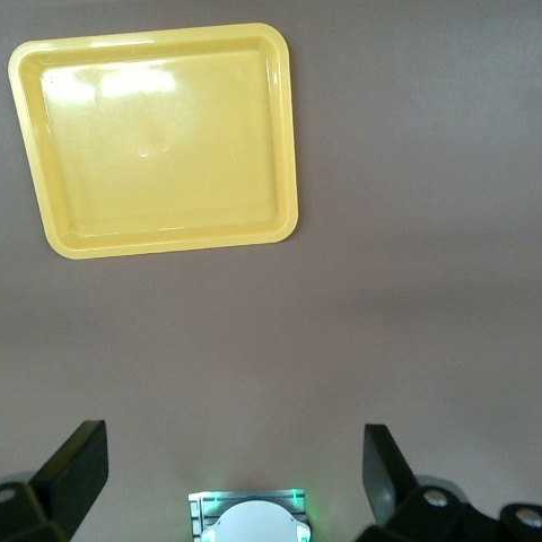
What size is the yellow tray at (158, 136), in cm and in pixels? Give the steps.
Physical size ≈ 33.6 cm
Edges: (26, 152), (294, 130)
Size in pixels = sqrt((294 - 26)^2 + (152 - 130)^2) = 269 px
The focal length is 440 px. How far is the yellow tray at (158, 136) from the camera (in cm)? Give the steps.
Distance from the camera = focal length * physical size / size in pixels = 440 * 33.6 / 269 = 55.0 cm
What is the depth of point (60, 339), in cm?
64.9
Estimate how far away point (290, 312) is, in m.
0.65
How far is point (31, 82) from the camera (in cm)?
53.3
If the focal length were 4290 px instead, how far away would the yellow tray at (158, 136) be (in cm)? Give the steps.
Distance from the camera = focal length * physical size / size in pixels = 4290 * 33.6 / 269 = 535.9 cm
